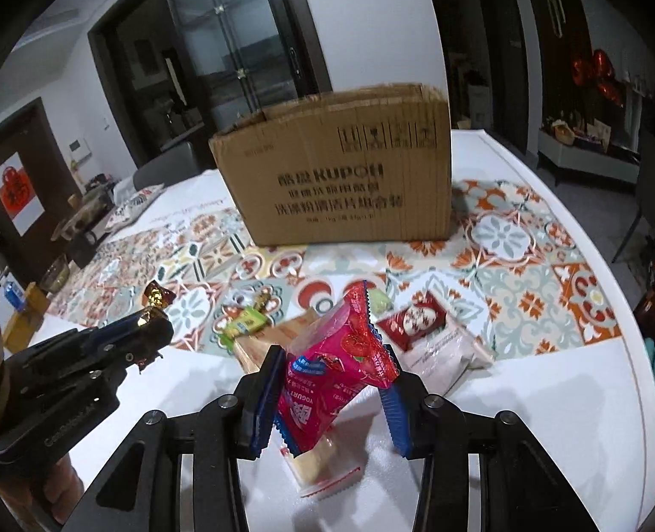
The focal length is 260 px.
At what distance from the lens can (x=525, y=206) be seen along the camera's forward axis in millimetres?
275

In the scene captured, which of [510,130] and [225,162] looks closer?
[225,162]

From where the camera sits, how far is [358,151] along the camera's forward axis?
8.30 inches

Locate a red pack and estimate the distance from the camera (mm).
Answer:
[413, 321], 182 mm

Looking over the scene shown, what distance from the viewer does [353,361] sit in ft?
0.294

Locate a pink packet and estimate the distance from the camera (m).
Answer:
(330, 370), 0.093 m

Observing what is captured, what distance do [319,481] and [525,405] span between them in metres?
0.150

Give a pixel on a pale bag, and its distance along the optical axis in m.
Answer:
(445,353), 0.150 m

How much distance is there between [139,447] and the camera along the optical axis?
46mm

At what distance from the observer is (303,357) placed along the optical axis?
97mm

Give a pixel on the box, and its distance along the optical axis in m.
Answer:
[339, 174], 0.232 m

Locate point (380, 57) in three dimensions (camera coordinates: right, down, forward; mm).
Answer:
(254, -1023, 969)

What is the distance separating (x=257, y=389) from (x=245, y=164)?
0.224 m

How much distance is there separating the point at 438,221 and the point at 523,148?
2819mm

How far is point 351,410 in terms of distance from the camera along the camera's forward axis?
16.3cm

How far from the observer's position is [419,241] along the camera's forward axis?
0.272m

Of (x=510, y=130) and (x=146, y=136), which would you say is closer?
(x=146, y=136)

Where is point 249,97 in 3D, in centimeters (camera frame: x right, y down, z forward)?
(-46.1, -101.4, 128.8)

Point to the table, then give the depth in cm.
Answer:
(539, 392), 12.7 cm

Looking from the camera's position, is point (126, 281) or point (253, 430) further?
point (126, 281)

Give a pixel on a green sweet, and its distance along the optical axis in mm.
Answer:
(245,324), 230 mm

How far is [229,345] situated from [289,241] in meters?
0.143

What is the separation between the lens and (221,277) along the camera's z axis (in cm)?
30.9
